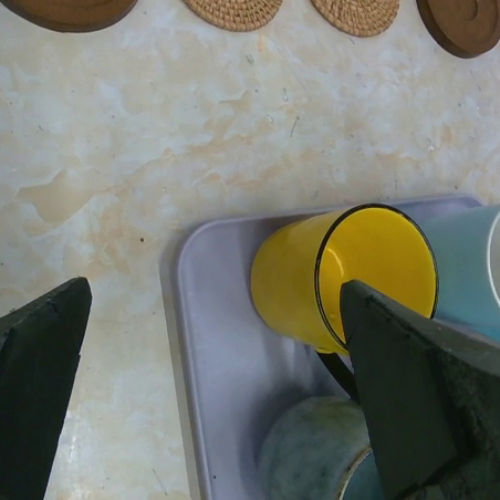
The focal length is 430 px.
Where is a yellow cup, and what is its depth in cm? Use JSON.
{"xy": [370, 245], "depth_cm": 28.6}
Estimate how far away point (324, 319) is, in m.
0.222
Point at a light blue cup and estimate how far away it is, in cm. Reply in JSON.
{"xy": [498, 251], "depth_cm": 30.6}
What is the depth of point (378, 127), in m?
0.366
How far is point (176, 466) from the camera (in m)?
0.271
